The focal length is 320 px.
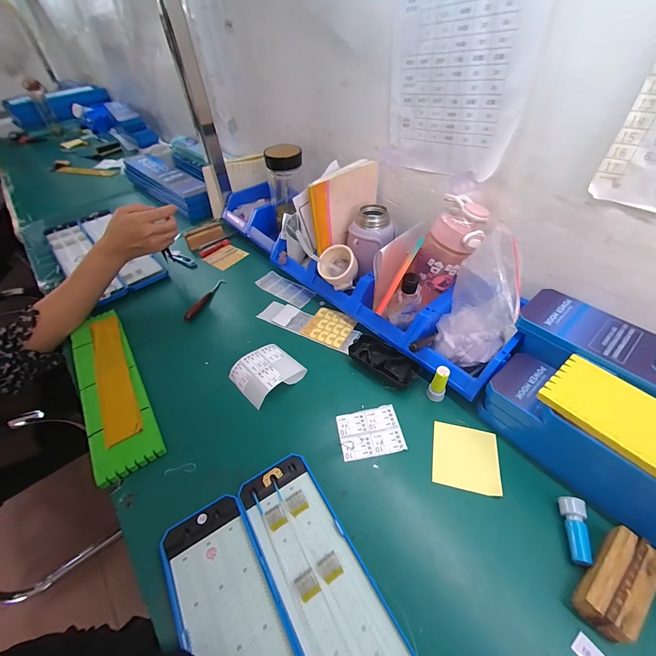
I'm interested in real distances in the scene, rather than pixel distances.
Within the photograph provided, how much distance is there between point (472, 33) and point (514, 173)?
172 mm

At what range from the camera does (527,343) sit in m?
0.44

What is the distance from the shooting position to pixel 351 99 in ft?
1.85

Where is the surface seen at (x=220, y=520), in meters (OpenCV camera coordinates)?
(-0.125, 0.223, 0.368)

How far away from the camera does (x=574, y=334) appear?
0.39m

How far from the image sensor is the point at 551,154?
38.4cm

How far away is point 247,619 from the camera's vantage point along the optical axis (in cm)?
30.8

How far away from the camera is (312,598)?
1.036ft

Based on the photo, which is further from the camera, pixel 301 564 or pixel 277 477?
pixel 277 477

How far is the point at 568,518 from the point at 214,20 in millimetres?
1139

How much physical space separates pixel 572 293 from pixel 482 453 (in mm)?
257

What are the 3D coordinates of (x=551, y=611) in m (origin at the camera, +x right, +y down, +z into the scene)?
(0.216, 0.274, 0.308)

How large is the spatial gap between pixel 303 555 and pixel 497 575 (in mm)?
201

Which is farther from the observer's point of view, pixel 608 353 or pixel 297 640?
pixel 608 353

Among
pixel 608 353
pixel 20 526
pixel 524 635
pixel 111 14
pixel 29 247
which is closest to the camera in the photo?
pixel 524 635

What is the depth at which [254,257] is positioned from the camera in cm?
75.0

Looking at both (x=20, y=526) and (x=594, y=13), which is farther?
(x=20, y=526)

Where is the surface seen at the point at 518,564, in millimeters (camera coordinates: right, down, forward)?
(199, 246, 332)

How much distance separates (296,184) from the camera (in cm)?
71.6

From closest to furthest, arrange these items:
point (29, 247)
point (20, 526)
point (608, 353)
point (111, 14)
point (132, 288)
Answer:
point (608, 353), point (132, 288), point (29, 247), point (20, 526), point (111, 14)

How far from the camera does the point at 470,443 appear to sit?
0.42 meters

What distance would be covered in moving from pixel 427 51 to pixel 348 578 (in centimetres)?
64.7

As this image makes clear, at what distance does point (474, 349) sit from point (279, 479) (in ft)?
1.05
